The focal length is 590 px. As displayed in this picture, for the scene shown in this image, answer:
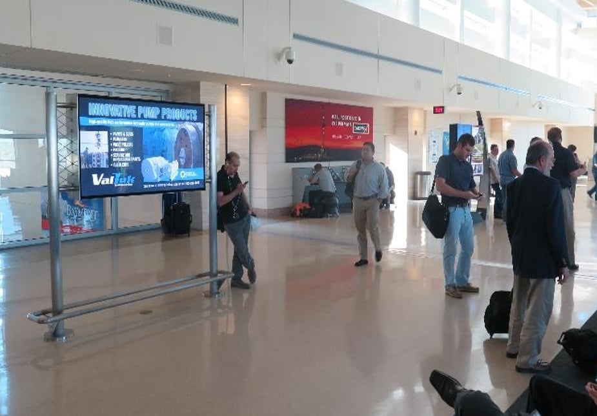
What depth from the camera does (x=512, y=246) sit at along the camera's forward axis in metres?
4.33

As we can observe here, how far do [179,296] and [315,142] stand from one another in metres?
9.45

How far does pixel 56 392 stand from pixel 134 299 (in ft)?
5.25

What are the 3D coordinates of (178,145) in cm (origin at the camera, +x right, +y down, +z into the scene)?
(-123, -64, 602)

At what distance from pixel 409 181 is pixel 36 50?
13.4 m

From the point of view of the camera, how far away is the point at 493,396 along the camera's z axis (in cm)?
388

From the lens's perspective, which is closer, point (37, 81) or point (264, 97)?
point (37, 81)

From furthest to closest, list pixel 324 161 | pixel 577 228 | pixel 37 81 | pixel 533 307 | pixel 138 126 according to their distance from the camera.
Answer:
pixel 324 161 → pixel 577 228 → pixel 37 81 → pixel 138 126 → pixel 533 307

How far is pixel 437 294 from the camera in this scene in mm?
6570

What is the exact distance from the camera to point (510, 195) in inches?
173

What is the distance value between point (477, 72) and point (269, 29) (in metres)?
10.8

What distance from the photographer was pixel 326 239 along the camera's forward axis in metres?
10.6

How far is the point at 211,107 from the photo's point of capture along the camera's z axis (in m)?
6.38

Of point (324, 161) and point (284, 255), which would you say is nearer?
point (284, 255)

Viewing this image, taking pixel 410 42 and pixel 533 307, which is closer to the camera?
pixel 533 307

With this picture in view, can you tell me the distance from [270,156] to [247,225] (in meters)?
7.50

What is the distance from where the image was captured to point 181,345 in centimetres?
492

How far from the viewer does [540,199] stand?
13.6ft

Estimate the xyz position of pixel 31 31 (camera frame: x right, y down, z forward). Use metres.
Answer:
(-3.46, -2.29, 7.65)

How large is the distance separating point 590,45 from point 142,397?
35.9 meters

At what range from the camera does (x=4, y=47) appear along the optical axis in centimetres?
773

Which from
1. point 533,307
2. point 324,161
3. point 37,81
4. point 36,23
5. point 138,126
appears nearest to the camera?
point 533,307

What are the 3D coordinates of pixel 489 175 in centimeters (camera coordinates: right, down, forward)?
(421, -72, 1297)
